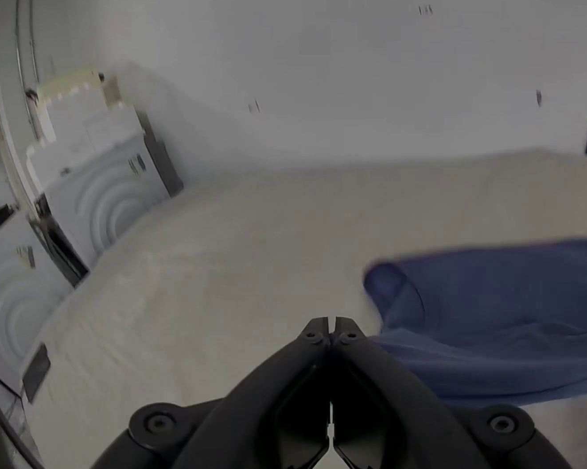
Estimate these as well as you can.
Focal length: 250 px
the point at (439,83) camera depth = 55 cm
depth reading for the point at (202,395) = 29 cm
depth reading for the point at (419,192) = 51 cm
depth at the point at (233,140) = 98 cm
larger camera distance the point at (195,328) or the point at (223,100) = the point at (223,100)
